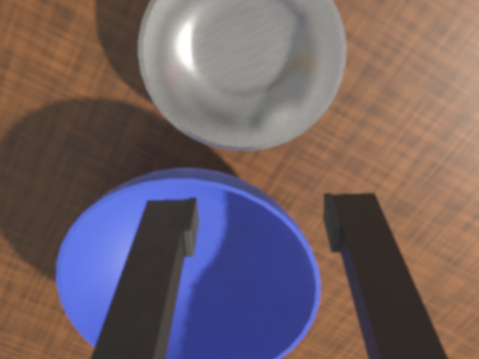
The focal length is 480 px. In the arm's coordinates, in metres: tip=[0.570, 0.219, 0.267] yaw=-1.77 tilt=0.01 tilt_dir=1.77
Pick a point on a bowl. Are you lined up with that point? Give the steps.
Bowl: at (242, 49)
Spot straight below the gripper: (258, 44)
Error right in the picture ≈ -0.011 m
Error up in the picture ≈ -0.002 m
Picture right, in the arm's axes = (cos(yaw), sin(yaw)) = (cos(-1.77), sin(-1.77)) = (-0.198, -0.980)
Picture up, in the arm's axes = (-sin(yaw), cos(yaw)) = (0.980, -0.198)
Move = error right × picture right + error up × picture up = -0.011 × (-0.198, -0.980) + (-0.002) × (0.980, -0.198) = (0.000, 0.011) m
Goal = tip + move = (0.570, 0.219) + (0.000, 0.011) = (0.570, 0.230) m
Length of the move = √(0.000² + 0.011²) = 0.011 m
Lined up (within 0.02 m)? 0.011 < 0.02, so yes
